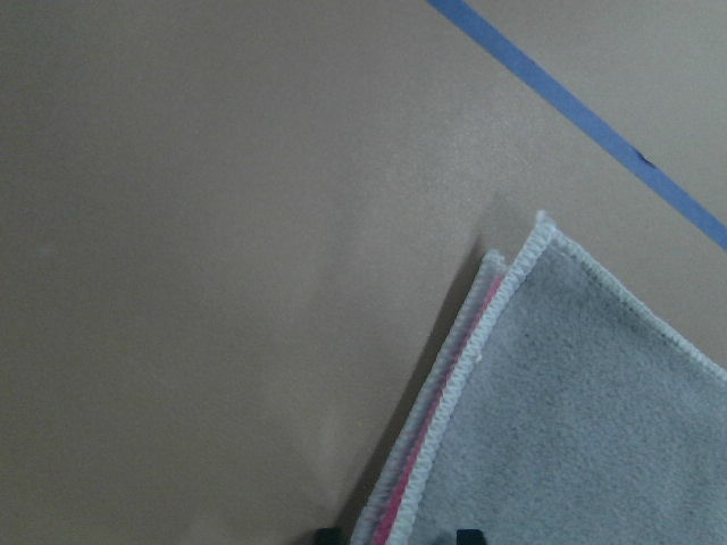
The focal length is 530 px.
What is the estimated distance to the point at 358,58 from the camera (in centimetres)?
17.4

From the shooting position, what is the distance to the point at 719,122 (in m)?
0.241

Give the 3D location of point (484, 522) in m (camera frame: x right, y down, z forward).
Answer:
(0.039, 0.081, 0.172)

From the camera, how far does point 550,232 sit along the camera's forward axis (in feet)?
0.616

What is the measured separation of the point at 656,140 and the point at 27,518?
0.841 ft

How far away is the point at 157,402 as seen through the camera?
143 millimetres

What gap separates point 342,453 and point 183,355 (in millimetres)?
56

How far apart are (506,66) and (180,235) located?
133 millimetres

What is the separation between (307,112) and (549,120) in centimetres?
9.6

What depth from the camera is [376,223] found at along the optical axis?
172mm

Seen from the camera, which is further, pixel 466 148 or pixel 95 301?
pixel 466 148

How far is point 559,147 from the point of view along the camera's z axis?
203 mm

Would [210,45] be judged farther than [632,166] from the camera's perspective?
No

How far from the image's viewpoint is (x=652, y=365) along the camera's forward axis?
20.6 centimetres

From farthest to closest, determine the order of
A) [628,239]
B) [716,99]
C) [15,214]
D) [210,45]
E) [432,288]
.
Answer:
[716,99]
[628,239]
[432,288]
[210,45]
[15,214]

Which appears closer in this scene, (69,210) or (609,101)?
(69,210)

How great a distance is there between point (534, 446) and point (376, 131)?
120 millimetres

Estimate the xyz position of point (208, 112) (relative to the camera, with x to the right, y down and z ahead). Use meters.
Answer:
(-0.045, -0.047, 0.154)

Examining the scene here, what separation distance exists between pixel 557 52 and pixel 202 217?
5.97 inches

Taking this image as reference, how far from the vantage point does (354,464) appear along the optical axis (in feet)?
0.533

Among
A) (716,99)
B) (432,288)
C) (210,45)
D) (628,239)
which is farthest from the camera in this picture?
(716,99)

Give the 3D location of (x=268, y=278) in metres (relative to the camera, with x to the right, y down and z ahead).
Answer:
(-0.028, 0.001, 0.157)

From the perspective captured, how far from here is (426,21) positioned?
0.185 meters
